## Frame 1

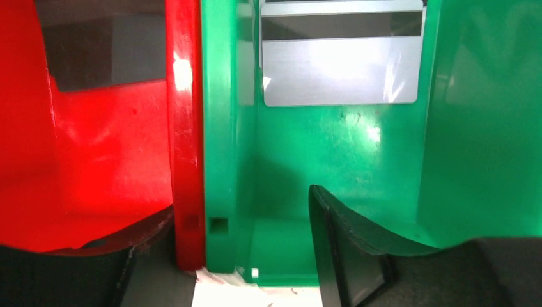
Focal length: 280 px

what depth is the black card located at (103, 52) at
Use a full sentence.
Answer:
The distance from the camera to the black card located at (103, 52) comes out to 6.2 inches.
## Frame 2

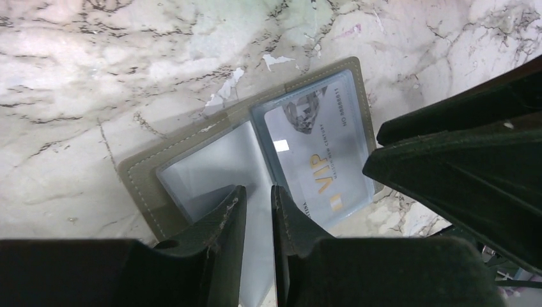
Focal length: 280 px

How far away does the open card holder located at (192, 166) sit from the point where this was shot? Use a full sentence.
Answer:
The open card holder located at (192, 166) appears at a camera distance of 5.9 inches.
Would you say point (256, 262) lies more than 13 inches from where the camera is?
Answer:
no
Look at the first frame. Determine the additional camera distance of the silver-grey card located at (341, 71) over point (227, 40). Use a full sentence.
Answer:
The range offset of the silver-grey card located at (341, 71) beyond point (227, 40) is 2.9 inches.
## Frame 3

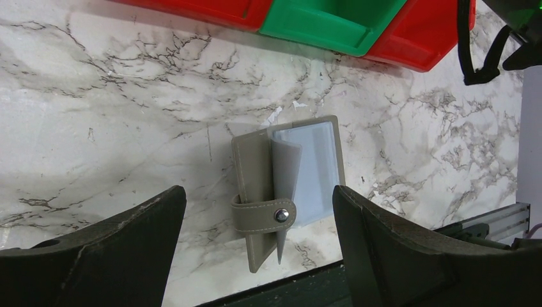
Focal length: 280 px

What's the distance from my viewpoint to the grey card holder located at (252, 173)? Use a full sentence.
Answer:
In camera coordinates, the grey card holder located at (252, 173) has a depth of 7.5 inches.
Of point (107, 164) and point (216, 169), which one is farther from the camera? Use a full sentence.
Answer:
Of point (216, 169) and point (107, 164), the camera is farther from point (216, 169).
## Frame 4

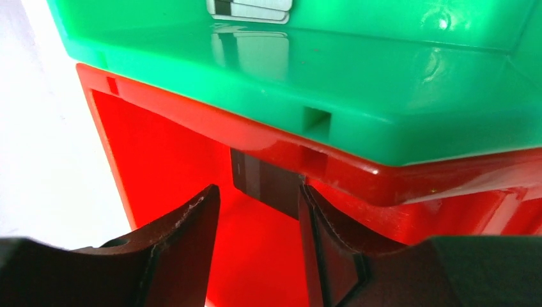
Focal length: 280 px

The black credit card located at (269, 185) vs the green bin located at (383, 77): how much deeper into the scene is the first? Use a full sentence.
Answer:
The black credit card located at (269, 185) is more remote from the camera than the green bin located at (383, 77) by 4.9 inches.
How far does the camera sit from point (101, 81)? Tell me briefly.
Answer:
Along the camera's viewing axis, point (101, 81) is 4.4 inches out.
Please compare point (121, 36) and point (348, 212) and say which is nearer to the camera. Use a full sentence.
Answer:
Between point (121, 36) and point (348, 212), the one more in the foreground is point (121, 36).
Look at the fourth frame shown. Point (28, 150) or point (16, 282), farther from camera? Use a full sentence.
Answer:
Comparing point (28, 150) with point (16, 282), the object at greater depth is point (28, 150).
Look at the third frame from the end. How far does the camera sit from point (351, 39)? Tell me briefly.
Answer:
In camera coordinates, point (351, 39) has a depth of 7.2 inches.
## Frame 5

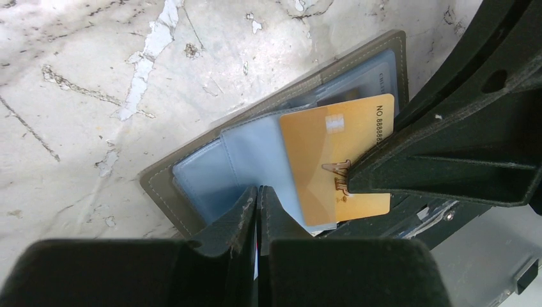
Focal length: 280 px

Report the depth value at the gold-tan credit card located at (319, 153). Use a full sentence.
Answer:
From the lens, the gold-tan credit card located at (319, 153) is about 5.8 inches away.
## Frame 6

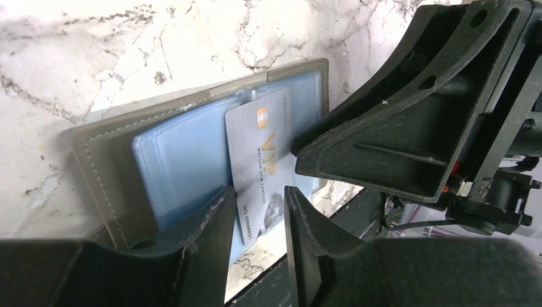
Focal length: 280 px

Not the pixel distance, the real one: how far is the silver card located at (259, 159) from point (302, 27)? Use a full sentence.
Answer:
The distance from the silver card located at (259, 159) to point (302, 27) is 3.5 inches.
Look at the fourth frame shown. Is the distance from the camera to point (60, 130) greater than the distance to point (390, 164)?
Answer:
yes
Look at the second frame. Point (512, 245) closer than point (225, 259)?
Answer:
no
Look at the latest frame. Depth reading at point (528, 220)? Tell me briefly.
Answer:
Point (528, 220) lies at roughly 12.6 inches from the camera.
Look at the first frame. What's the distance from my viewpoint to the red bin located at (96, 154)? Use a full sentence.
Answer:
Measured from the camera, the red bin located at (96, 154) is 6.6 inches away.
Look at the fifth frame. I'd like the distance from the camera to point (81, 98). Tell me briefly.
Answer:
From the lens, point (81, 98) is about 4.0 inches away.
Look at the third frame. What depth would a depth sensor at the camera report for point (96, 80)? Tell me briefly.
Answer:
The image puts point (96, 80) at a depth of 7.3 inches.
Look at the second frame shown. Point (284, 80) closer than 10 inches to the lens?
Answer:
yes
